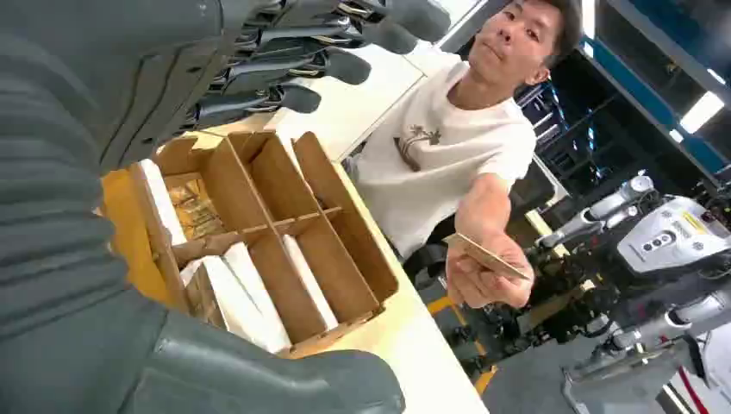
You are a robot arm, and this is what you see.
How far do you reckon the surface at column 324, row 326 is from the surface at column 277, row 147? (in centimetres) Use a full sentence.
A string stretched from the surface at column 324, row 326 to the surface at column 277, row 147 would measure 17.9 cm.
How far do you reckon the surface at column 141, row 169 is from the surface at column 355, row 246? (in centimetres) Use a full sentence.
A string stretched from the surface at column 141, row 169 to the surface at column 355, row 246 would measure 18.9 cm.
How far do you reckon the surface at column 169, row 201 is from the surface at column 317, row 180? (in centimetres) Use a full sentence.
A string stretched from the surface at column 169, row 201 to the surface at column 317, row 180 would measure 14.0 cm.
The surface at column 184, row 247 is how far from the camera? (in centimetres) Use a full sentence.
From the viewpoint of this photo, the surface at column 184, row 247 is 26.3 cm away.
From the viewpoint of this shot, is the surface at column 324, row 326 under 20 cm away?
No.
